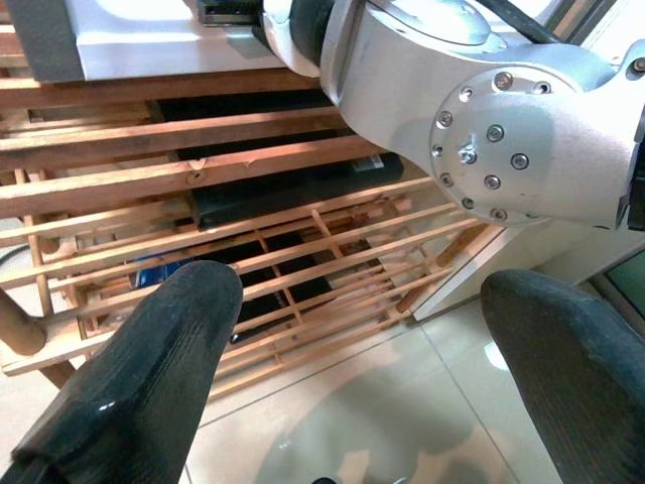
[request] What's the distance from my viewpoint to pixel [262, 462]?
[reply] The scene depth at pixel [262, 462] is 70.2cm.
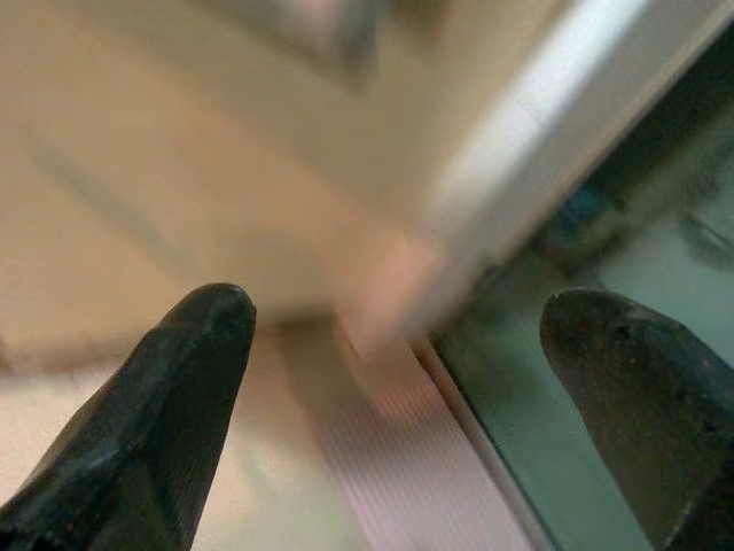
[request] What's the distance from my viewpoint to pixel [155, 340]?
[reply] The scene depth at pixel [155, 340] is 7.2cm.
